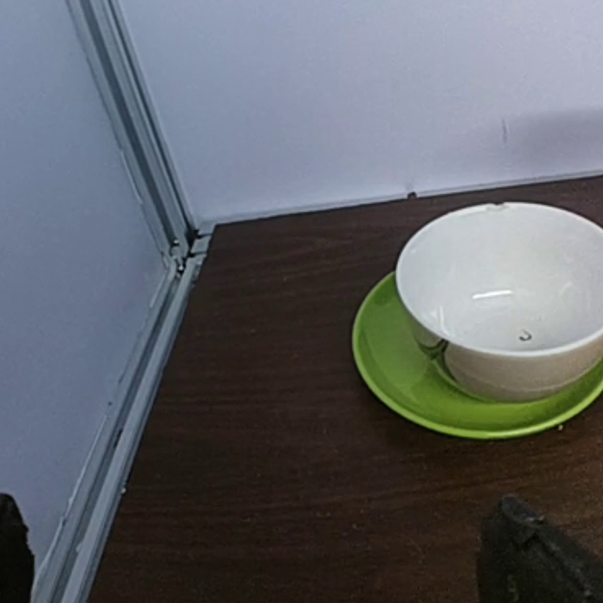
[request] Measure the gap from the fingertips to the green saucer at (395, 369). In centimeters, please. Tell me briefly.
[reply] 20.3 centimeters in a straight line.
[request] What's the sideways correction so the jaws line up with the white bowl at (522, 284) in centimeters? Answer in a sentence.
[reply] It's 15.1 centimeters right.
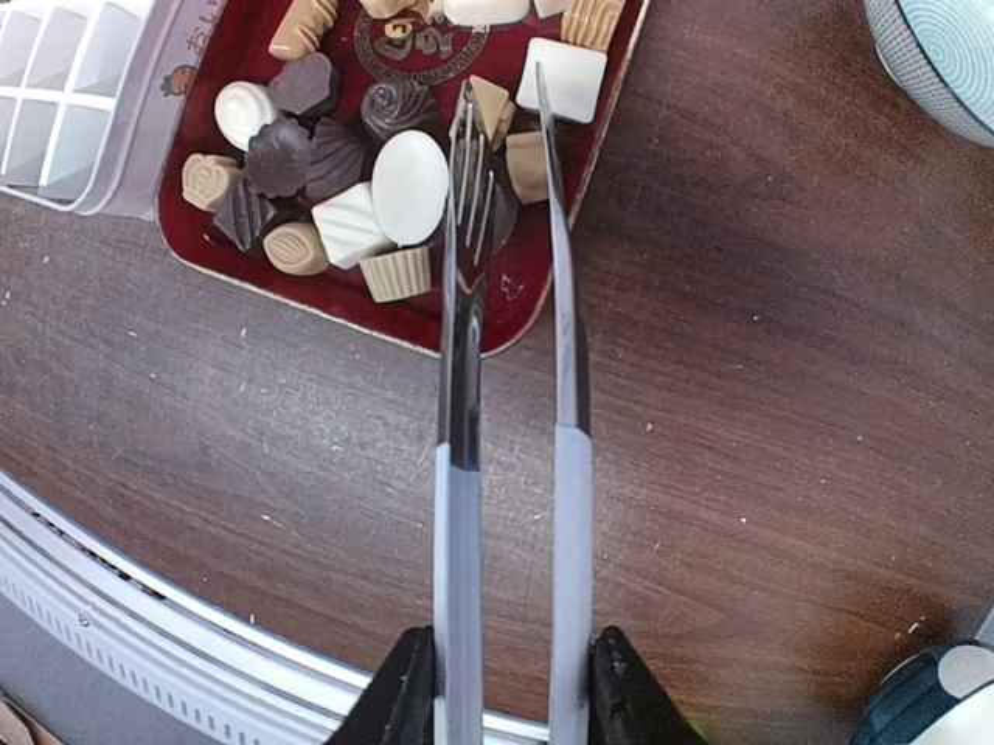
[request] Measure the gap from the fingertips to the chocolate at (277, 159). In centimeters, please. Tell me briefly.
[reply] 17.5 centimeters in a straight line.
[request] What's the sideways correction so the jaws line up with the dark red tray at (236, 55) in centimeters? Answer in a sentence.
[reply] It's 11.7 centimeters left.
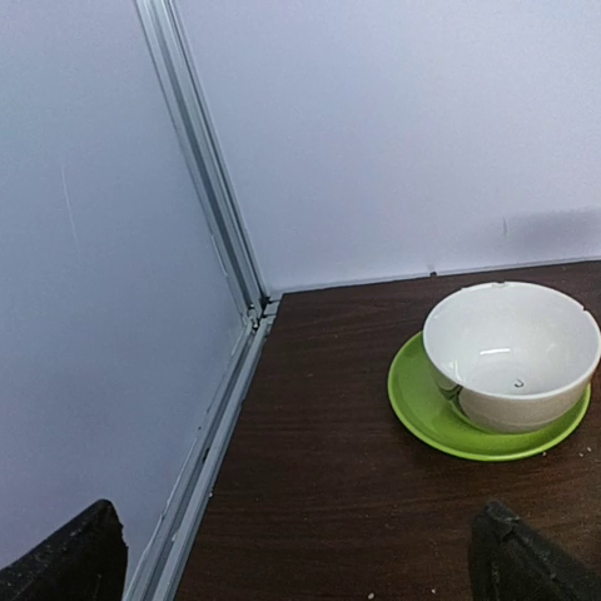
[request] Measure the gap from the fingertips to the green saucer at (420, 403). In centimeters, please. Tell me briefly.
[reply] 20.9 centimeters in a straight line.
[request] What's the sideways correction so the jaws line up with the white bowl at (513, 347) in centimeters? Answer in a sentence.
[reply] It's 16.1 centimeters right.
